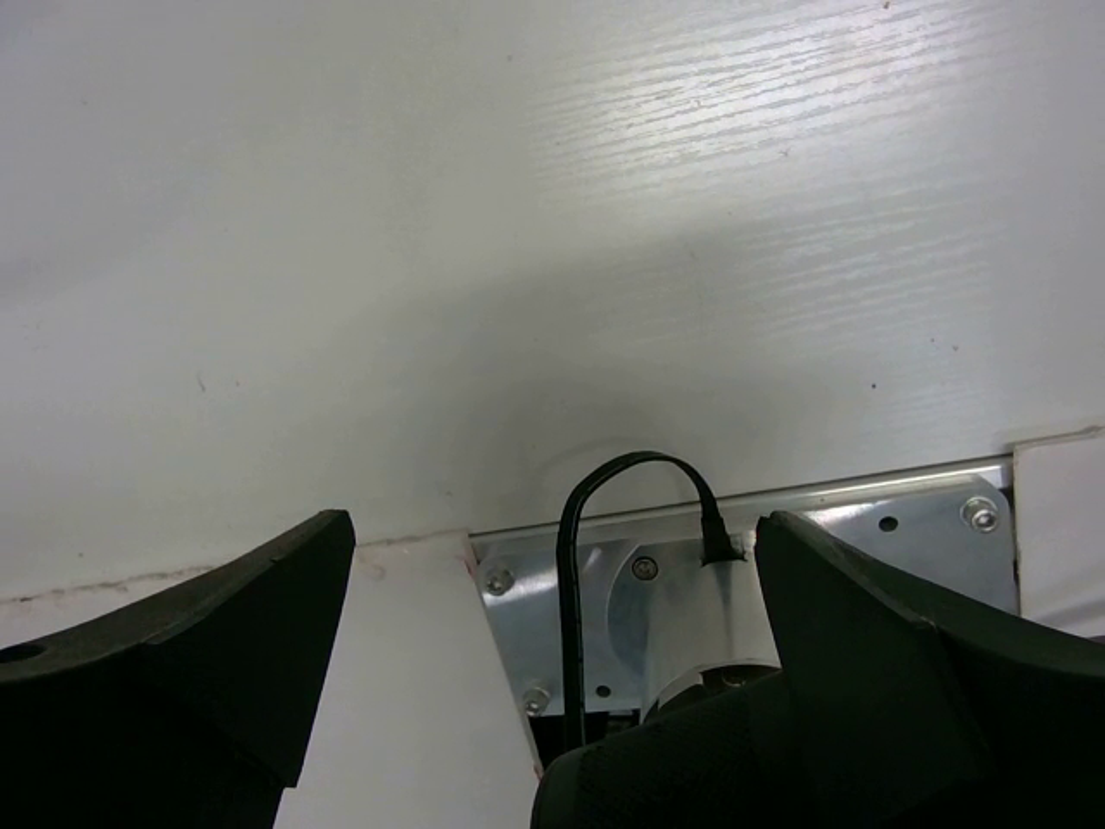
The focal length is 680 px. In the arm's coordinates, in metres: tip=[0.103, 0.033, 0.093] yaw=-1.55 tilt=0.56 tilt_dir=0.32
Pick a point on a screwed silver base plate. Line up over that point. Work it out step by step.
Screwed silver base plate: pixel (938, 522)
Where the gripper would land: (609, 387)
Offset right in the image ≈ 0.113 m
Offset up in the image ≈ -0.034 m
Image right, in the arm's axes = (cos(yaw), sin(yaw)) = (cos(-1.55), sin(-1.55)) = (0.021, -1.000)
Image up, in the arm's axes = (-sin(yaw), cos(yaw)) = (1.000, 0.021)
Move = offset right × image right + offset up × image up = 0.113 × (0.021, -1.000) + (-0.034) × (1.000, 0.021) = (-0.032, -0.114) m
New position = tip + move = (0.103, 0.033) + (-0.032, -0.114) = (0.071, -0.081) m
Distance to move = √((-0.032)² + (-0.114)²) = 0.118 m
Lined up already (within 0.02 m)? 0.118 ≥ 0.02, so no
